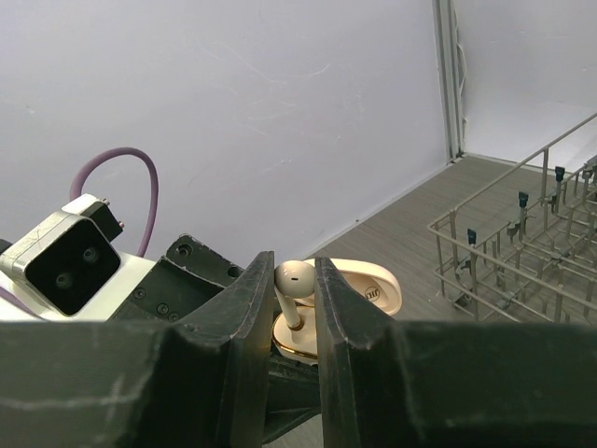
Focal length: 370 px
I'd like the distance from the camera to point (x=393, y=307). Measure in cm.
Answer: approximately 15.1 cm
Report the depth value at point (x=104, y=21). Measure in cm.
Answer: approximately 48.8 cm
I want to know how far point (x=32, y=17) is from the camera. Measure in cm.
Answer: approximately 45.2 cm
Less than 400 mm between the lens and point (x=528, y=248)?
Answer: no
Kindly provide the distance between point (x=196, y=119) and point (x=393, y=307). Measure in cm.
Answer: approximately 52.8 cm
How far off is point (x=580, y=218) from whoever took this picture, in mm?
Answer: approximately 549 mm
